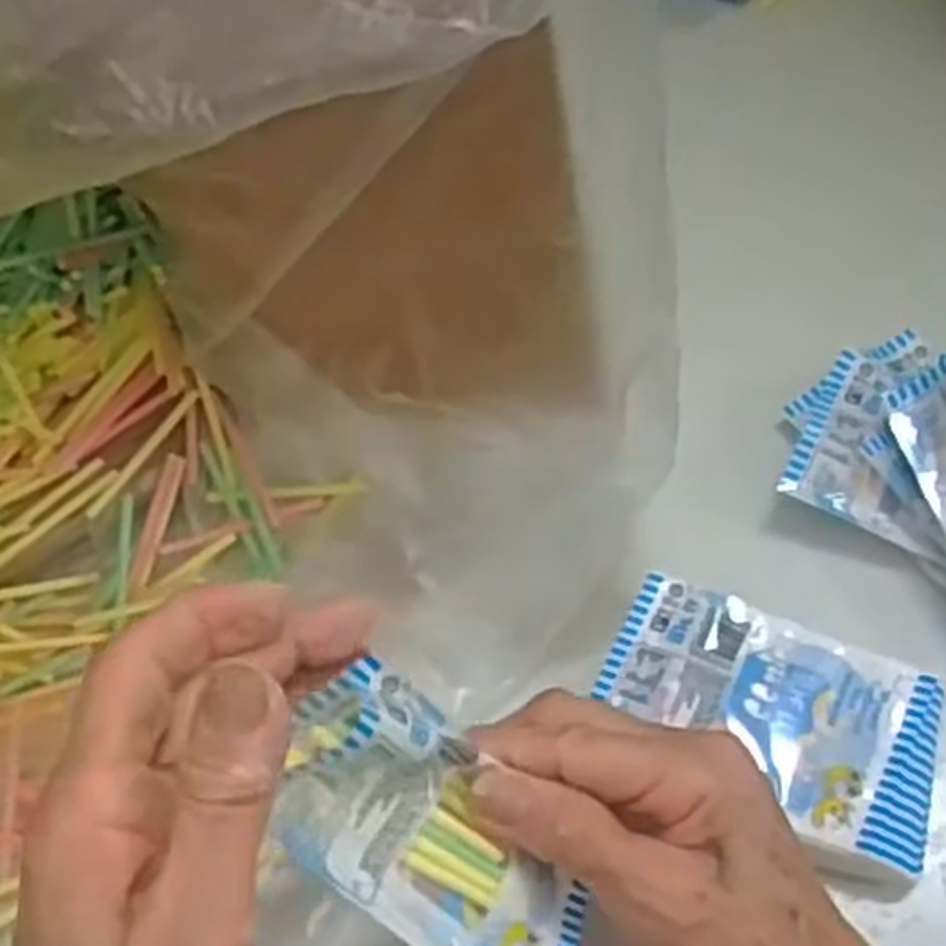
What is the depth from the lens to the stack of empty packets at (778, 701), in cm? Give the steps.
Opposite edges: (601, 665), (932, 795)
Real size parallel to the image plane ~ 11.7 cm
Size in the image = sqrt((932 - 601)**2 + (795 - 665)**2) = 356 px
Focal length ~ 1260 px
Distance = focal length * real size / size in the image = 1260 * 11.7 / 356 = 41.4 cm
